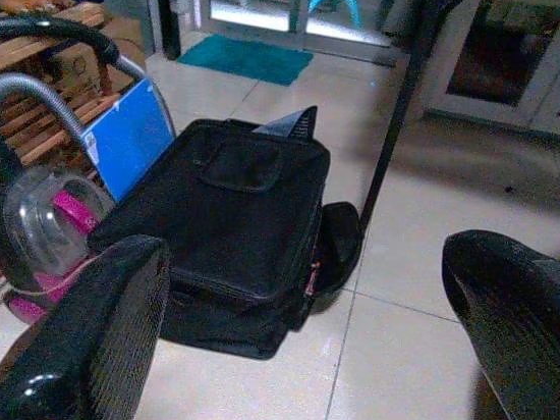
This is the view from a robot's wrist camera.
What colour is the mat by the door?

The mat by the door is teal.

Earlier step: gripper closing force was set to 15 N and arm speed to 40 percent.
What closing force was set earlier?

The closing force was set to 15 N.

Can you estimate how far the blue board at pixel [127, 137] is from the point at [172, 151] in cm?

10.5 centimetres

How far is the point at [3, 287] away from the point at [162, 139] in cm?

49.4 centimetres

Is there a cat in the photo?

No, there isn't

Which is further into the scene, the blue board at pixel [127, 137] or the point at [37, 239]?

the blue board at pixel [127, 137]

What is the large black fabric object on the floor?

A black bag

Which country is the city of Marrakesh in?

Morocco

